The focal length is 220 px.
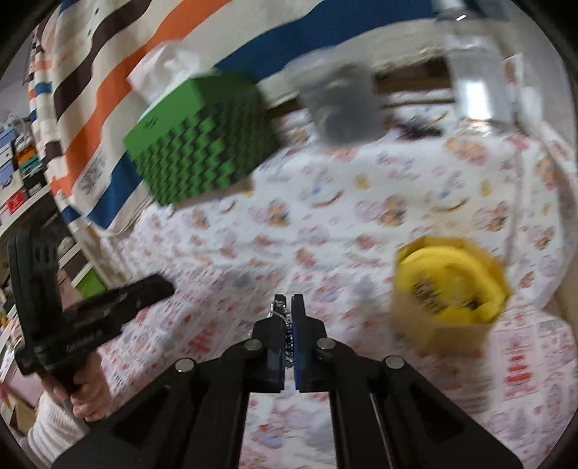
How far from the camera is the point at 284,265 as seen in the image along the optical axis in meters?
0.311

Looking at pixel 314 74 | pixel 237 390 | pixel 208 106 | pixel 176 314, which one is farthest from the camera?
pixel 176 314

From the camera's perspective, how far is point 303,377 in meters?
0.069

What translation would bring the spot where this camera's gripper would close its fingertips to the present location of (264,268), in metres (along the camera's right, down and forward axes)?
(-0.035, 0.000, 0.193)

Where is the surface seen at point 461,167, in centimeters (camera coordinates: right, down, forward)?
(15.4, -6.7, 14.3)

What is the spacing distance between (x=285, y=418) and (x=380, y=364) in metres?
0.124

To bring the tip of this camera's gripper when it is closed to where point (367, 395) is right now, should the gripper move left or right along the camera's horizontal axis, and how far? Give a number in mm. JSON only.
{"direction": "right", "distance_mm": 23}

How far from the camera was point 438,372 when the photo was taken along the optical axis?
0.121 m

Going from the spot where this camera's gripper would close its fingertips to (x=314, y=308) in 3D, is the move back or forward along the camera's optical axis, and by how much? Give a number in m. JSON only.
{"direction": "forward", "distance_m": 0.104}

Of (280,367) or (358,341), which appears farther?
(358,341)

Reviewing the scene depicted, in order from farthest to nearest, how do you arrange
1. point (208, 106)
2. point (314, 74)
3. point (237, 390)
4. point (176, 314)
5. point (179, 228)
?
point (179, 228) > point (176, 314) > point (208, 106) > point (314, 74) > point (237, 390)

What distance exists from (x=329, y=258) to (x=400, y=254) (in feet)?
0.340

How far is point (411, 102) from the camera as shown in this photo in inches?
8.20

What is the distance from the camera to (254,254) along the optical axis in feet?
1.069

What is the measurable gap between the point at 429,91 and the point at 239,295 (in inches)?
15.03

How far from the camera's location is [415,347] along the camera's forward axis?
14.7cm

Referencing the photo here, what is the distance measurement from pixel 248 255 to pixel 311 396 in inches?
8.85

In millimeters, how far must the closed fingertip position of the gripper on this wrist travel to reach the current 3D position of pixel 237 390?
75

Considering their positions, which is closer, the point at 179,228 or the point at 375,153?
the point at 375,153

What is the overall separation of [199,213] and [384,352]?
292 millimetres

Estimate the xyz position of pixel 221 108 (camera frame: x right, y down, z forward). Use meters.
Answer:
(-0.070, -0.145, 0.199)

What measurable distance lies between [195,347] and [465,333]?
277 millimetres

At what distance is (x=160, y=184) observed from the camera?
267mm

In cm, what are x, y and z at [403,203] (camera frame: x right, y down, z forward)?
(11.5, -4.0, 19.6)

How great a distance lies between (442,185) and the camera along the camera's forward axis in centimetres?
16.0

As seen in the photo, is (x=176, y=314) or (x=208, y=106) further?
(x=176, y=314)

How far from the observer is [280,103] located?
27.1 centimetres
